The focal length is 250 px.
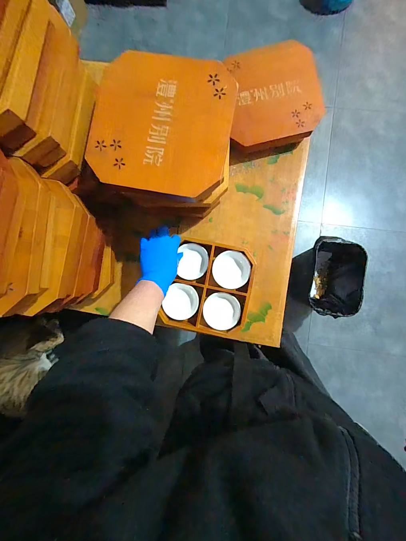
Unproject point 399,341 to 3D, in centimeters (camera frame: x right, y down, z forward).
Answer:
(99.4, 36.0, 124.0)

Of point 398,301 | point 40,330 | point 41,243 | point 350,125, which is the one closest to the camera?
point 41,243

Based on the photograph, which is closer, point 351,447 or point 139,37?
point 351,447

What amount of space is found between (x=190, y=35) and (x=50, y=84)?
1.537 m

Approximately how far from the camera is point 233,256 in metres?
0.574

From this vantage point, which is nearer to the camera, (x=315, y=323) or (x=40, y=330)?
(x=40, y=330)

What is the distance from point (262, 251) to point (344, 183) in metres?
1.021

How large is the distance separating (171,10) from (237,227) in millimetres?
1514

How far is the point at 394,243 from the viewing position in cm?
124.9

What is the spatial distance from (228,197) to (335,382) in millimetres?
1149

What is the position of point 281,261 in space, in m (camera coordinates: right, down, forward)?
(0.192, -0.021, 0.604)

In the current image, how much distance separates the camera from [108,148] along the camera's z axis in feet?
1.311

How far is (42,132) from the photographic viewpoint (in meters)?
0.347

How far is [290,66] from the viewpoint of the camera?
575 millimetres

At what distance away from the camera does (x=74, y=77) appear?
0.379 metres

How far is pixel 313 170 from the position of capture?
4.362ft

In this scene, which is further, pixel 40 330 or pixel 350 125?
pixel 350 125

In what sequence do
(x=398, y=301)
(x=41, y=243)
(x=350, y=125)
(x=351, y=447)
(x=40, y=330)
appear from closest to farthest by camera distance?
(x=351, y=447) → (x=41, y=243) → (x=40, y=330) → (x=398, y=301) → (x=350, y=125)

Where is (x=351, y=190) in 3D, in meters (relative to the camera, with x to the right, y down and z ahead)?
(0.799, -0.428, 1.319)

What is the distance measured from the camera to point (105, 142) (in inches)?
15.70

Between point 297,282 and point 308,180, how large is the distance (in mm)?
580

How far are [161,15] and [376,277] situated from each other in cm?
180.9

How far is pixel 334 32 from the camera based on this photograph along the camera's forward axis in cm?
136.6
